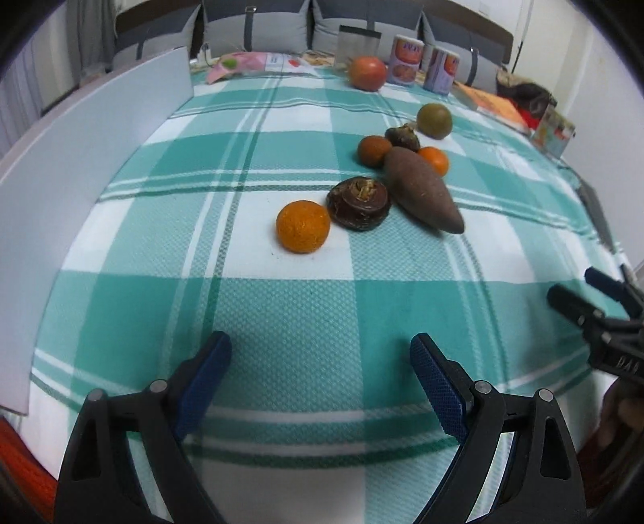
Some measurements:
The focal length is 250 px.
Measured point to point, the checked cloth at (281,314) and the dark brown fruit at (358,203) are 8.0 centimetres apart.
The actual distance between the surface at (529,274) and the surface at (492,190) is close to 10.9 centimetres.
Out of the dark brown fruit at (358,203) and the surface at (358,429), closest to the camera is the surface at (358,429).
